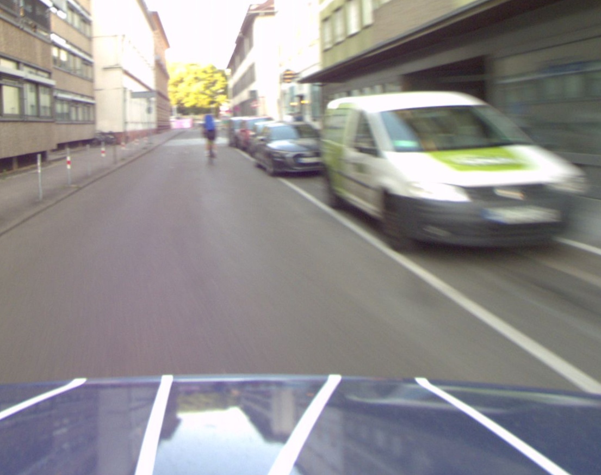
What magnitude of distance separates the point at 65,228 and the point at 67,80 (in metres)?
21.7

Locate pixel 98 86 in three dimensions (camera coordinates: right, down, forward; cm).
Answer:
(-1468, -1079, 3297)

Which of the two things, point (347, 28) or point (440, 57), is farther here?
point (347, 28)

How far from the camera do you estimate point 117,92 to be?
33343 mm

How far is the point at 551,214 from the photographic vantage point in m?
5.40

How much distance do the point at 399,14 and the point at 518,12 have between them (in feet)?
17.9

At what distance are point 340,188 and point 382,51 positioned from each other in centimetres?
648

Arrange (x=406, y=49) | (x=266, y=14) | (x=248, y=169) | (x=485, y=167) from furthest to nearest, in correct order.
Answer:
(x=266, y=14), (x=248, y=169), (x=406, y=49), (x=485, y=167)

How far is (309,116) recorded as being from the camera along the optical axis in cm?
2644

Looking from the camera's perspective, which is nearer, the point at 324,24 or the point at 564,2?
the point at 564,2

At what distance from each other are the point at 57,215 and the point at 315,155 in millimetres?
6636

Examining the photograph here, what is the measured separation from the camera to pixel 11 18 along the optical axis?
1283 cm

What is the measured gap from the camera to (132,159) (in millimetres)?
21342

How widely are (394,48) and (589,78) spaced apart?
4648mm

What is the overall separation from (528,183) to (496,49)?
566cm

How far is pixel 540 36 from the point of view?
9059mm

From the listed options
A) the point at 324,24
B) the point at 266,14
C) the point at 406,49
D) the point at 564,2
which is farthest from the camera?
the point at 266,14

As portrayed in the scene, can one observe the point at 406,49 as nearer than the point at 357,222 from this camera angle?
No

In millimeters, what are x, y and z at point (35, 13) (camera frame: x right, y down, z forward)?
(-9078, -7614, 14543)

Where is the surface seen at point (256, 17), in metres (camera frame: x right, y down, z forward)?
(-3.89, -20.77, 44.90)

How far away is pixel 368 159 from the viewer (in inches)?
251

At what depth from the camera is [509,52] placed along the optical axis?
986cm

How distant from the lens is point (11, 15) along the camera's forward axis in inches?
491
